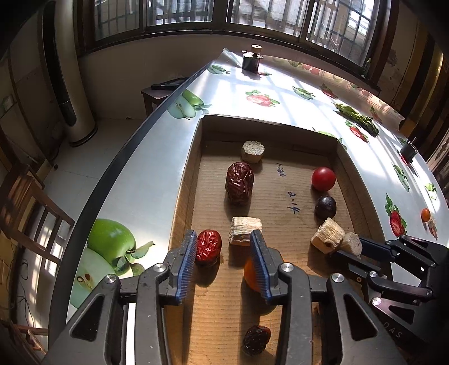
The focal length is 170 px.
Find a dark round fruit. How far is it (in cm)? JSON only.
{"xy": [326, 205], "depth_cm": 15.4}
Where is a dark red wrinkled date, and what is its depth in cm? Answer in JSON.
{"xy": [240, 175], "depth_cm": 15.7}
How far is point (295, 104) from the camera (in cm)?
33.7
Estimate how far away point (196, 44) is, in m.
0.865
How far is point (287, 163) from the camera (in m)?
0.208
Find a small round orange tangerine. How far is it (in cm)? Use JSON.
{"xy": [248, 270], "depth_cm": 11.2}
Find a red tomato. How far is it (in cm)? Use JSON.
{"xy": [323, 176], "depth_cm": 17.1}
